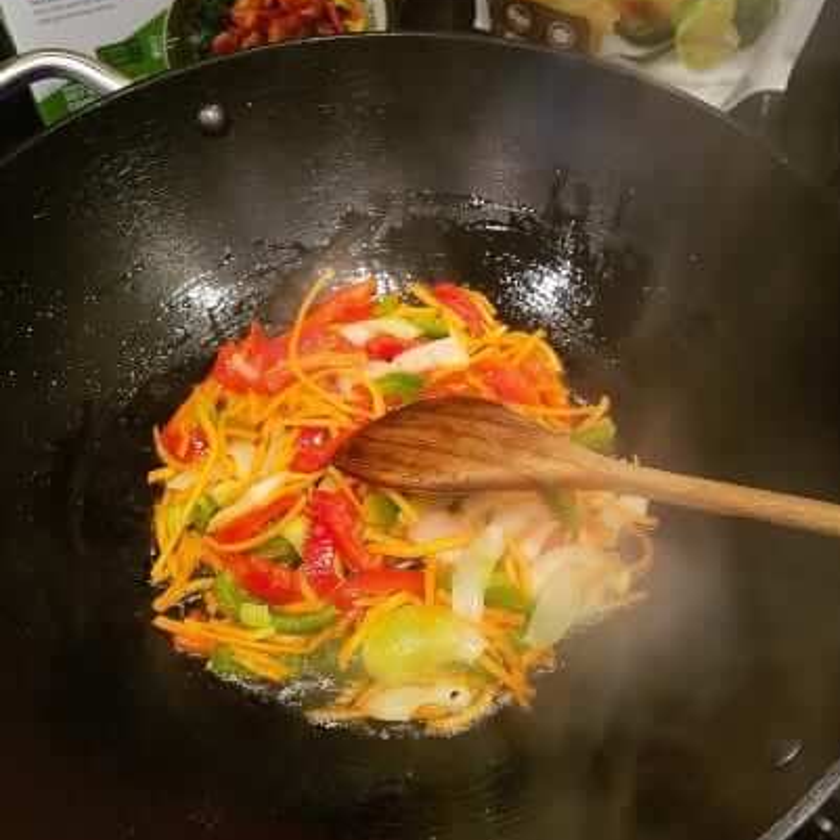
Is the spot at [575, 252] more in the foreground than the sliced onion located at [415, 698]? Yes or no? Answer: no
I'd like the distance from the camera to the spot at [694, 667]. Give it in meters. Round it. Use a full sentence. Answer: In this image, the depth of the spot at [694, 667] is roughly 0.60 meters.
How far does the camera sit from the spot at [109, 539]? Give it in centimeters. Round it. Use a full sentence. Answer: The z-distance from the camera to the spot at [109, 539] is 63 centimeters.
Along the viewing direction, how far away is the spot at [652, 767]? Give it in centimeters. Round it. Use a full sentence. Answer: The distance from the camera to the spot at [652, 767] is 56 centimeters.
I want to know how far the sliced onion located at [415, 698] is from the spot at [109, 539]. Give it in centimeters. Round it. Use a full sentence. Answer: Measured point to point, the sliced onion located at [415, 698] and the spot at [109, 539] are 13 centimeters apart.
